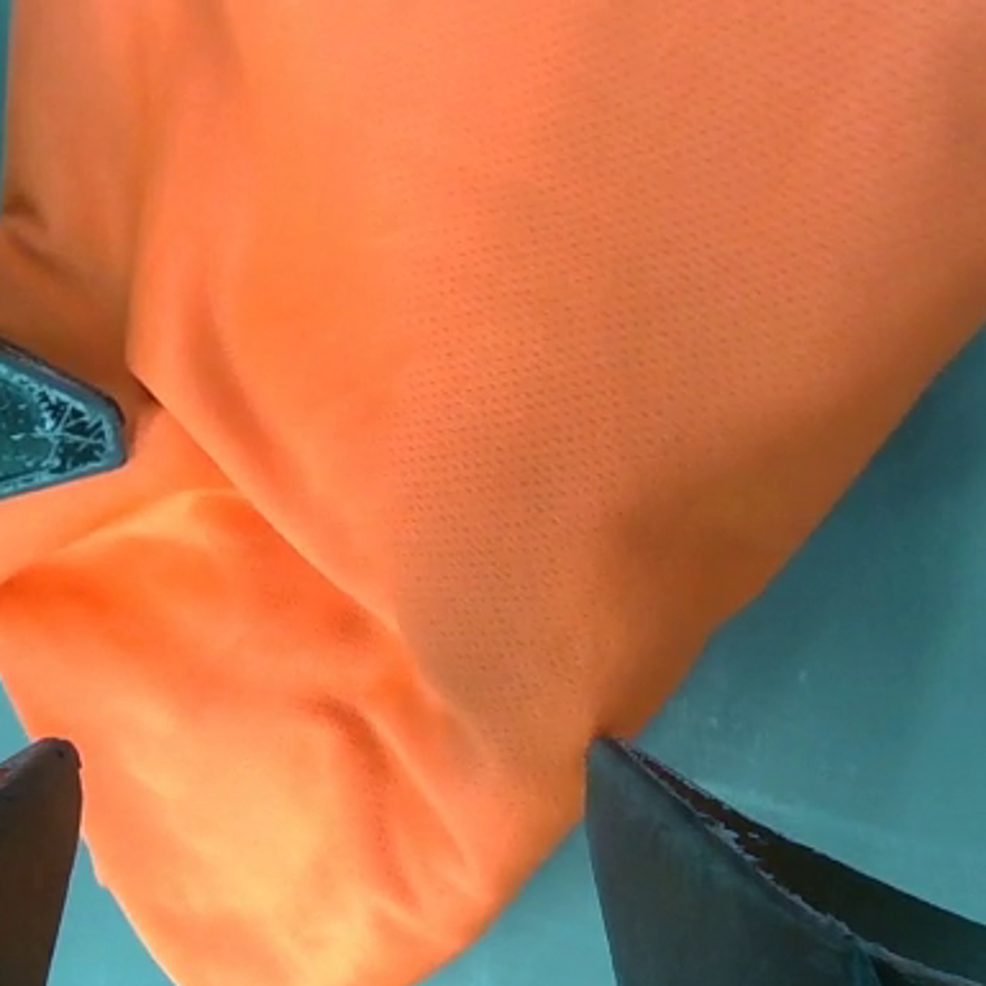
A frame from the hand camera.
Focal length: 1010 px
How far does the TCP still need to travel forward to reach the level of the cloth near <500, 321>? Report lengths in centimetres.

4.6

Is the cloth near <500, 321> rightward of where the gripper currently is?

Yep

